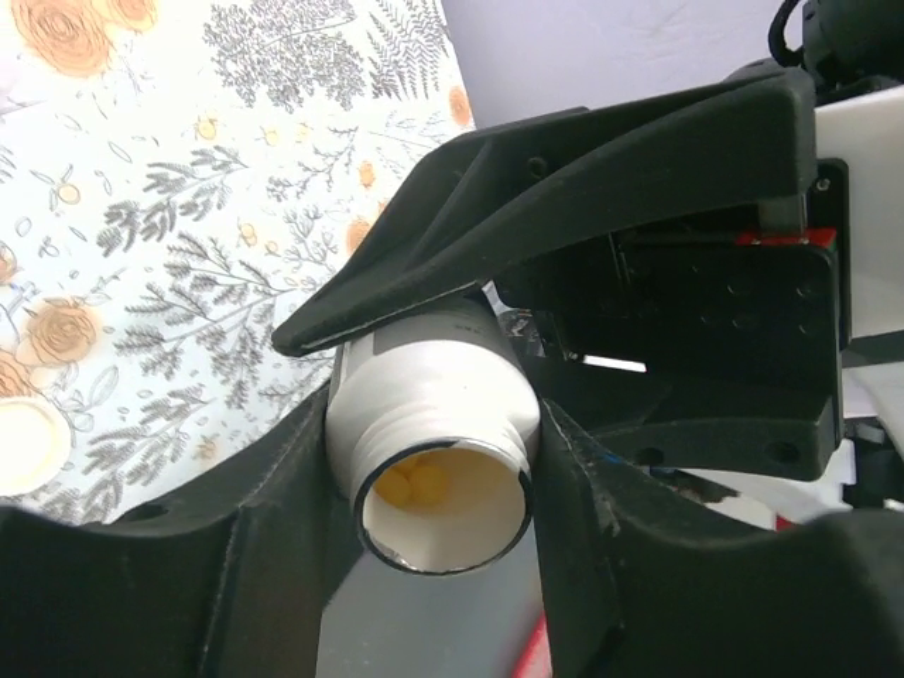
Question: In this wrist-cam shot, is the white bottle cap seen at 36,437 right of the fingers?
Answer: No.

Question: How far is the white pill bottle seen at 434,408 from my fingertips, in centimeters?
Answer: 3.8

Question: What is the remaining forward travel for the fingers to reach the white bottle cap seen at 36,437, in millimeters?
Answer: 39

